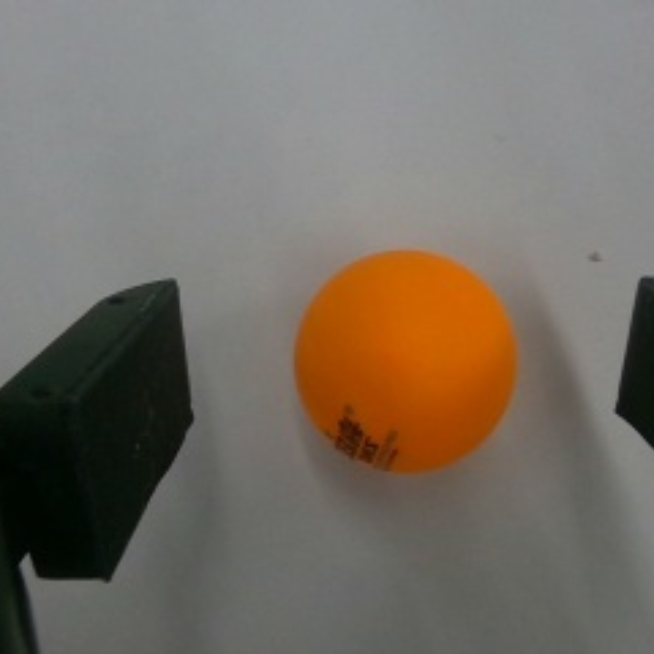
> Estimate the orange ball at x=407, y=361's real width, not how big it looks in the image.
3.7 cm
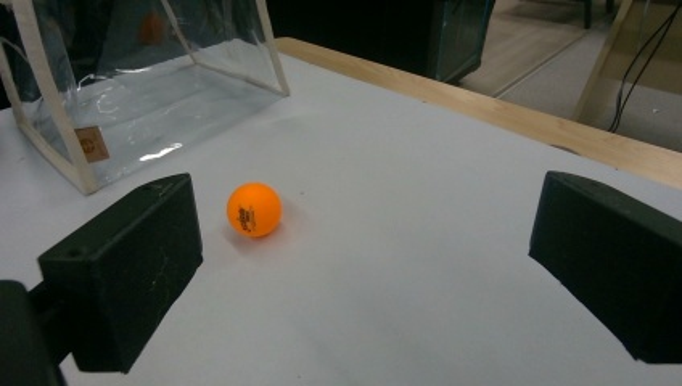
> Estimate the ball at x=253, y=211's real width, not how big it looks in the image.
3.8 cm
